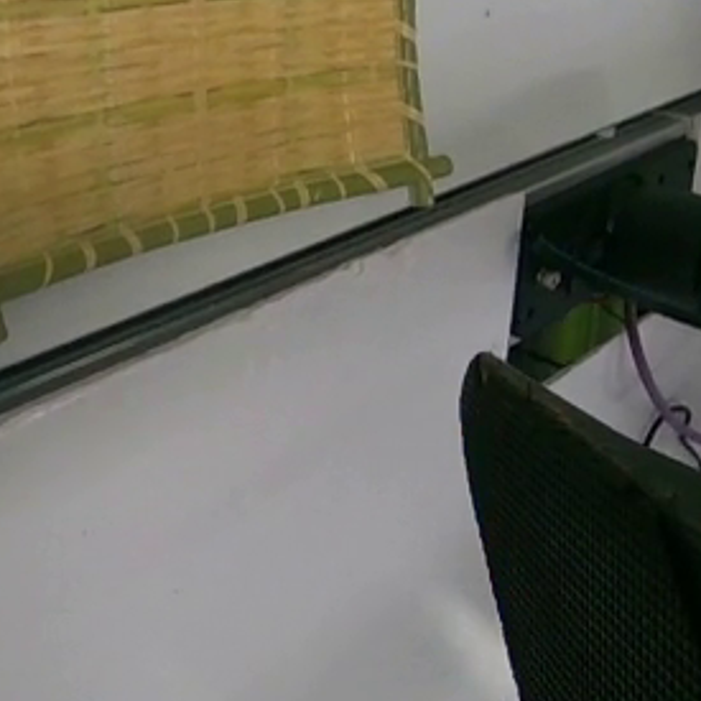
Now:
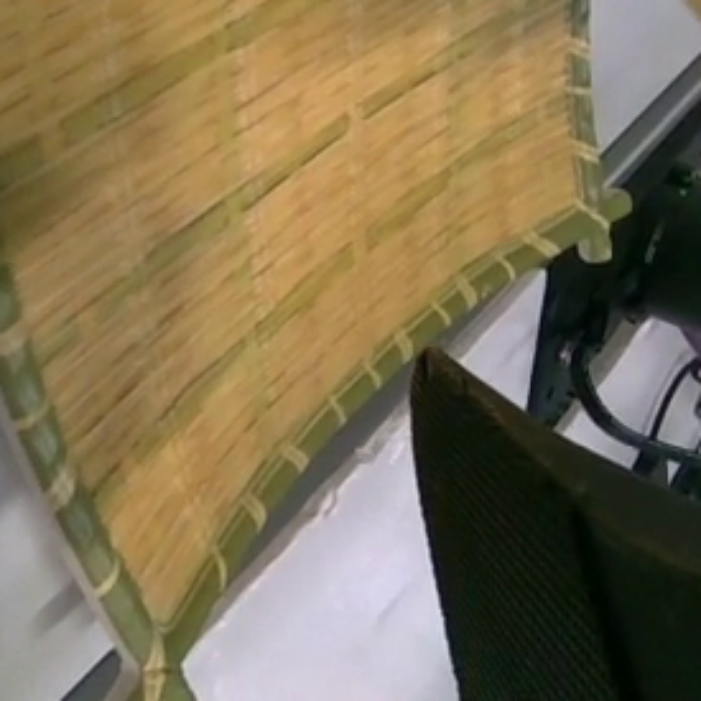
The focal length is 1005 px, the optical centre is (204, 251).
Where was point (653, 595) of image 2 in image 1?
on the gripper
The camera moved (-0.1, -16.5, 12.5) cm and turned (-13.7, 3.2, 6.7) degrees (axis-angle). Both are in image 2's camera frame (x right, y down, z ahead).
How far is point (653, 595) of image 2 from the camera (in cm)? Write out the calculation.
In image 1: it moves with the camera, so can't triangulate
Depth ~ 6.7 cm
